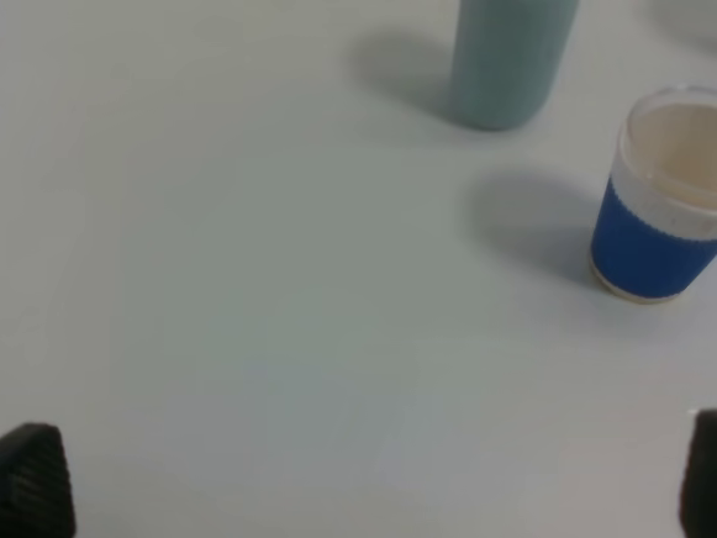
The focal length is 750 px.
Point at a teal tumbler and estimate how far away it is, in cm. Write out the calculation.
Pixel: (507, 56)
Endpoints: (452, 53), (556, 68)
Span in pixels = sqrt((556 - 452)^2 + (68 - 53)^2) = 105 px
True span ≈ 5.8 cm
Depth = focal length * true span / span in pixels = 750 * 5.8 / 105 = 41.4 cm
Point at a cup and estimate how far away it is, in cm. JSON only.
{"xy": [662, 199], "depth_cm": 32.4}
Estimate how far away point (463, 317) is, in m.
0.373
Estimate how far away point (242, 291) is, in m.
0.383
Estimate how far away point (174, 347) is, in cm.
36.1
